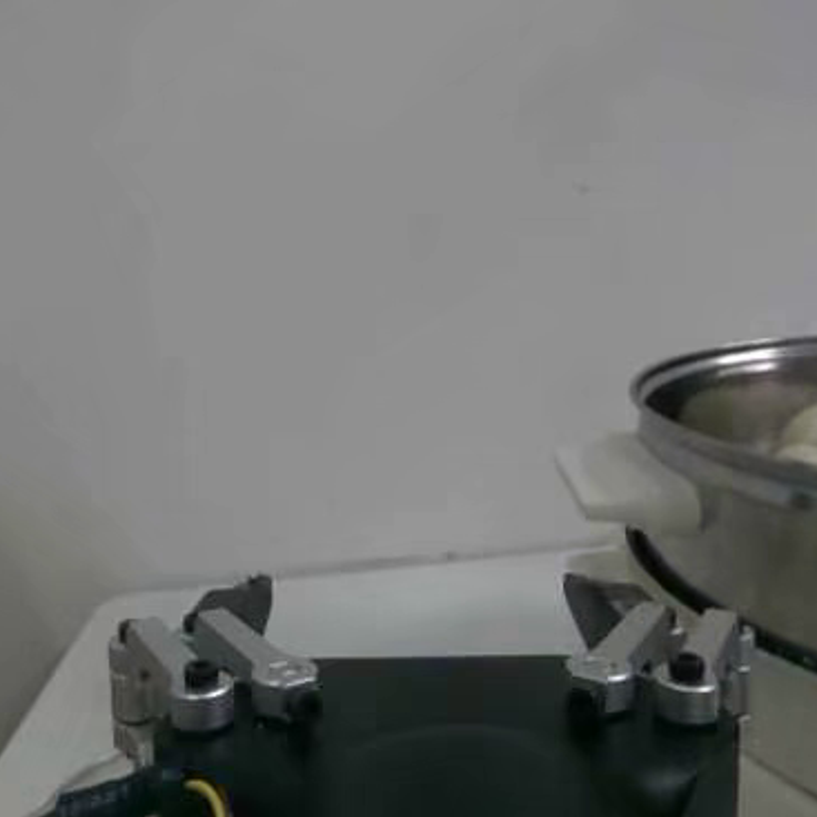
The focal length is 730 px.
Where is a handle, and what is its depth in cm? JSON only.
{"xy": [631, 493], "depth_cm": 29.3}
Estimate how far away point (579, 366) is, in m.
0.654
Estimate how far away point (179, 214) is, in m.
0.603
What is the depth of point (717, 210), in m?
0.626
